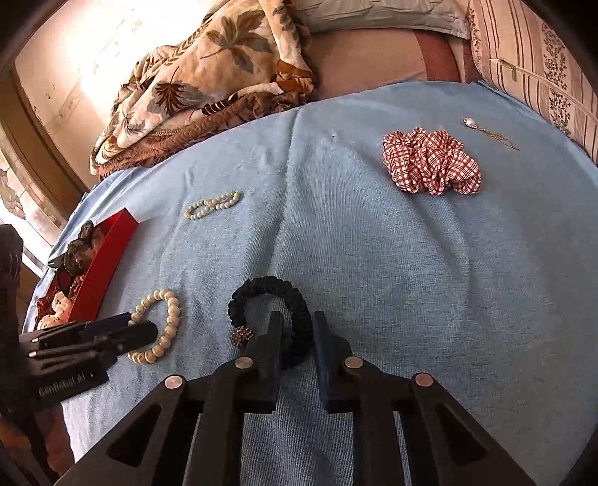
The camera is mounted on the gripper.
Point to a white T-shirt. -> no white T-shirt in view
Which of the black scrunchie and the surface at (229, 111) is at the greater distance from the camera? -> the surface at (229, 111)
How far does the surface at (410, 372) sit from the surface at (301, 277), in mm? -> 88mm
